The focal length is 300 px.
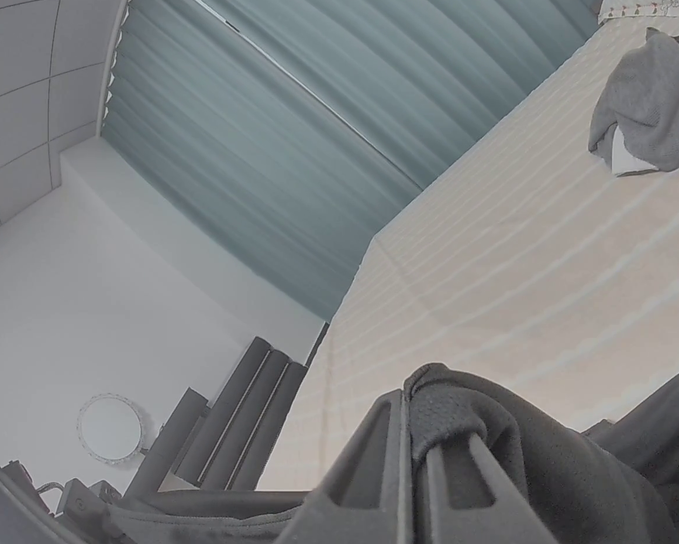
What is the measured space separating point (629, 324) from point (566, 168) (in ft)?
1.259

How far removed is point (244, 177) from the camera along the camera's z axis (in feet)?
6.950

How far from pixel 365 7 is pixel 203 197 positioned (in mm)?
1865

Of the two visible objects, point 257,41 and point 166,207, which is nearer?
point 257,41

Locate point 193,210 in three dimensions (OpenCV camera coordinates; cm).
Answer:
(-128.4, -50.2, 255.1)

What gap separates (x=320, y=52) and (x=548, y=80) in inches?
46.05

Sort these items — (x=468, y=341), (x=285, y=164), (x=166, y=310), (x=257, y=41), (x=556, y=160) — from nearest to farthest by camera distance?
(x=468, y=341) < (x=556, y=160) < (x=257, y=41) < (x=285, y=164) < (x=166, y=310)

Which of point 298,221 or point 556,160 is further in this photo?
point 298,221

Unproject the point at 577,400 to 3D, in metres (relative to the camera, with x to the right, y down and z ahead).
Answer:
(0.231, 0.139, 0.236)

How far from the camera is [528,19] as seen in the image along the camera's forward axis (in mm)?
919

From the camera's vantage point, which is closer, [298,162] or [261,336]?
[298,162]

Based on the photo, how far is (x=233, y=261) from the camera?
2705 mm

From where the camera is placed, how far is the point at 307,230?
221.6cm

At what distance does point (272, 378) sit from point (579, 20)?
3061mm

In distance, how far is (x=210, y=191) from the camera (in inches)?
91.74

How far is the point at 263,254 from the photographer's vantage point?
8.430 feet

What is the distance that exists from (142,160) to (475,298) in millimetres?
2957

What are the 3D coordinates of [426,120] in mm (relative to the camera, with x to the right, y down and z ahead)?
(439, -799, 1433)

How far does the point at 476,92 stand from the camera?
1.241 m

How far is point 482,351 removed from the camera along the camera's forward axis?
16.10 inches

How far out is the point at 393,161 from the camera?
164.8 centimetres

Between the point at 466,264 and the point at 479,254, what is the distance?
38 mm

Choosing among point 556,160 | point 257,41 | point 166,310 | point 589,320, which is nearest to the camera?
point 589,320
